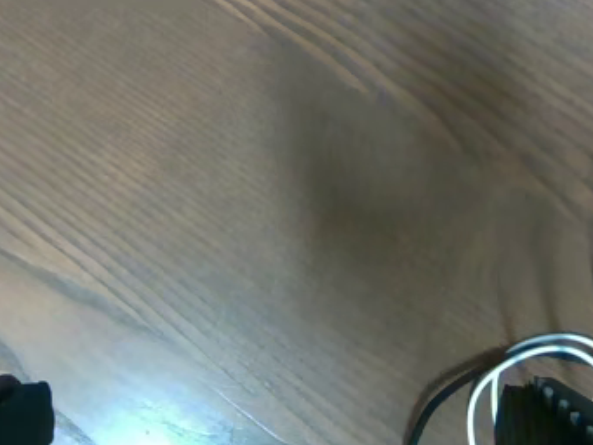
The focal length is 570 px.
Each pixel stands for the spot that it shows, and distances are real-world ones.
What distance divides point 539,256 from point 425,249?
0.065 meters

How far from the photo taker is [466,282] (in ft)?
1.045

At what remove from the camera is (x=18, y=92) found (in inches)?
12.96

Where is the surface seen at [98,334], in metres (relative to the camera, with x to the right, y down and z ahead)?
(-0.108, 0.061, 0.306)

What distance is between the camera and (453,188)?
329mm

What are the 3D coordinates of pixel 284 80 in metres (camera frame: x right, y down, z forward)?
(-0.007, -0.085, 0.337)

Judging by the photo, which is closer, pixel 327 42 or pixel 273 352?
pixel 273 352

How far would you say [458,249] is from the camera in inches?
12.68

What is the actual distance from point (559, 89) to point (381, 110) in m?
0.109

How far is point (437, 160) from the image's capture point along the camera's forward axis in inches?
13.05

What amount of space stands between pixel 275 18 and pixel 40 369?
24.4 centimetres

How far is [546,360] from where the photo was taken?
31.2 cm

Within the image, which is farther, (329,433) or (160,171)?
(160,171)

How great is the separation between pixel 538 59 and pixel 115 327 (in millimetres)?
295

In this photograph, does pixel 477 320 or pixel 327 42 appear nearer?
pixel 477 320

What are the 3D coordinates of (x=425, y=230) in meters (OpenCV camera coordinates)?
(0.073, 0.004, 0.323)

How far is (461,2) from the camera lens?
352 millimetres

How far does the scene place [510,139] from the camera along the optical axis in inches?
13.21

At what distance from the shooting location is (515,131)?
33.7cm

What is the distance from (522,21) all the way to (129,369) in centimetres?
31.1

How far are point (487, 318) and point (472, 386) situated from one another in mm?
38
